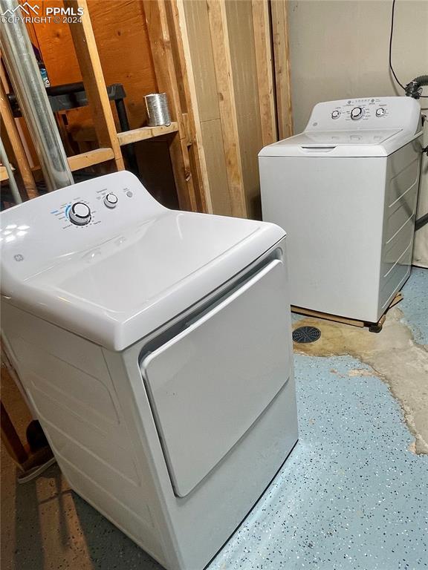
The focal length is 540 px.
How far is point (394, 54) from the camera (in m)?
2.983
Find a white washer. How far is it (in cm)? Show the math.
Position in the image: (348, 204)
Edge pixels: (336, 313), (357, 99)
Apparent size = √((357 − 336)² + (313 − 99)²) = 215 px
Actual size ≈ 111.0 cm
Depth = focal length × actual size ÷ apparent size = 540 × 111.0 ÷ 215 = 278.8 cm
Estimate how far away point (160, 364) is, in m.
1.581
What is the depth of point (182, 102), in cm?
272.0
